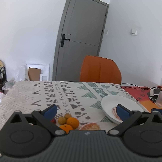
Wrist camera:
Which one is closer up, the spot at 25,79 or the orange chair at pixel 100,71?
the orange chair at pixel 100,71

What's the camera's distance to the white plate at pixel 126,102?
0.41 m

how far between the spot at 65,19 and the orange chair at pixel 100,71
1.21 m

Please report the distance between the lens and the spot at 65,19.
1.38 m

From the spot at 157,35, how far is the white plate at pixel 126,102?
0.91 m

